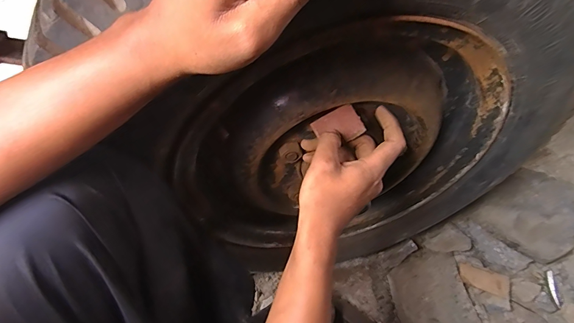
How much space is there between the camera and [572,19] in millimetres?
330

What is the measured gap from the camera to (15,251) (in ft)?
0.806

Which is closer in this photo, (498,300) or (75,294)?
(75,294)

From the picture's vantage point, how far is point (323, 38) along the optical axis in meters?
0.312

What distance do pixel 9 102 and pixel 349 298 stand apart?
64.9 centimetres

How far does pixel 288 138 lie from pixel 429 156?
0.901 feet

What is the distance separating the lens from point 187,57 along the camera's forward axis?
0.199 meters

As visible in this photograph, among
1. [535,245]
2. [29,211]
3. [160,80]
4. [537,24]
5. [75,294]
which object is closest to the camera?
[160,80]

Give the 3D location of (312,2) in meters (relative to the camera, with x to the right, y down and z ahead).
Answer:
(0.020, -0.123, 0.266)

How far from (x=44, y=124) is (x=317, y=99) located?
25.3 cm

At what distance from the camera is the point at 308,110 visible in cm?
38.4

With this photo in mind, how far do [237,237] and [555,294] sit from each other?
0.659 metres

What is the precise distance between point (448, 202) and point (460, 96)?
0.725 ft

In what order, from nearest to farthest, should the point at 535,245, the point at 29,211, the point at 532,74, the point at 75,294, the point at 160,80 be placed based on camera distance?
the point at 160,80, the point at 29,211, the point at 75,294, the point at 532,74, the point at 535,245

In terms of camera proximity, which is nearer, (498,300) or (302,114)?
(302,114)

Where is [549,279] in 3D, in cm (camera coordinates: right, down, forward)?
(54.7, 24.5, 71.4)

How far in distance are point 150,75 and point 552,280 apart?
0.864 meters

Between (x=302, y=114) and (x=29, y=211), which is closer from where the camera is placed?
(x=29, y=211)

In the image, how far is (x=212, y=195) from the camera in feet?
1.672

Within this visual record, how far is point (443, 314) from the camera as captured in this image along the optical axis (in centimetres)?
66.6

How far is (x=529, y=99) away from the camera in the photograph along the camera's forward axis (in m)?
0.430

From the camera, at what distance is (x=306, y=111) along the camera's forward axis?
385 mm

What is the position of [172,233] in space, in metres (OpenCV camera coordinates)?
(-0.119, 0.075, 0.358)
